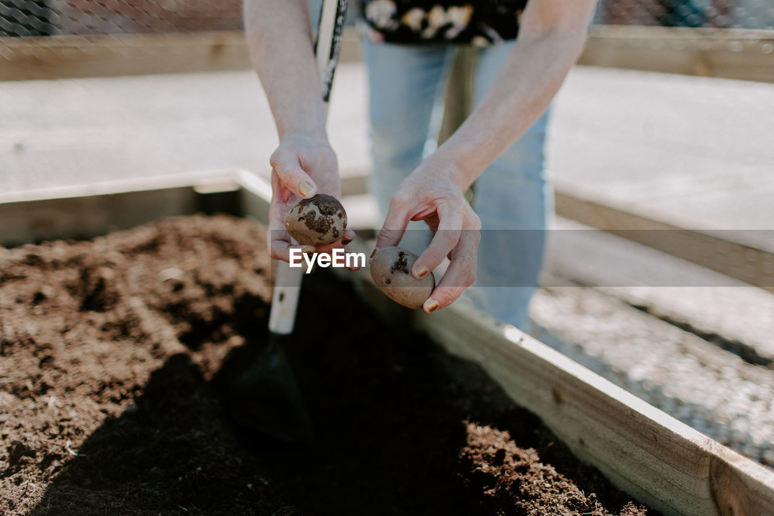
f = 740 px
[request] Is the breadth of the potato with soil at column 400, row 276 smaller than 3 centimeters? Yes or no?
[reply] No.
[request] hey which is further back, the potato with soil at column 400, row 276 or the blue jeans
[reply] blue jeans
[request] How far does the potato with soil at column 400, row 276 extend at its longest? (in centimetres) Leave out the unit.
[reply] 7.4
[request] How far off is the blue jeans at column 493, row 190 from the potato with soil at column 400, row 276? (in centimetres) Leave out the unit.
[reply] 39.9
